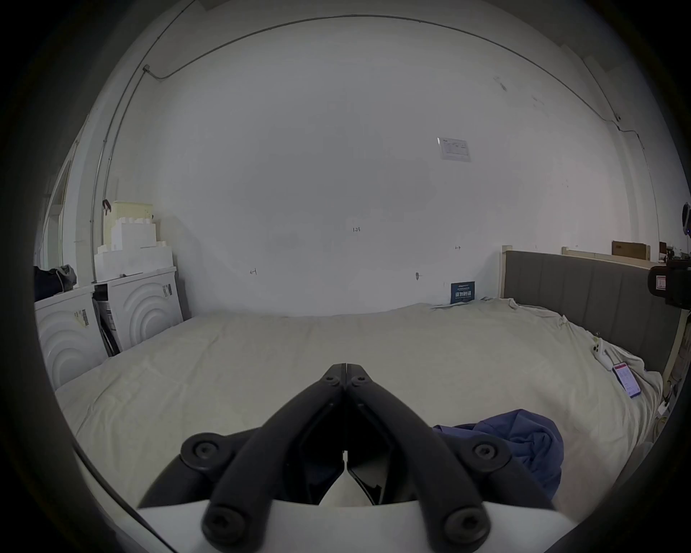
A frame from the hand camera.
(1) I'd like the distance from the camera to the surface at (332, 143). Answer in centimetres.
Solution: Roughly 103.1 centimetres.
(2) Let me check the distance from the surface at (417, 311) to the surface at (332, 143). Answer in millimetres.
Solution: Around 1070 millimetres.
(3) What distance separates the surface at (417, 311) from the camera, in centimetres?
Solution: The depth is 102.9 centimetres.
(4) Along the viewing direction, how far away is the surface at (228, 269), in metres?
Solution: Close to 1.168 metres.
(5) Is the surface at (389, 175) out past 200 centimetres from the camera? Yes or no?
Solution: no
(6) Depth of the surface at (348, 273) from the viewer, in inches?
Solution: I'd say 45.0 inches.
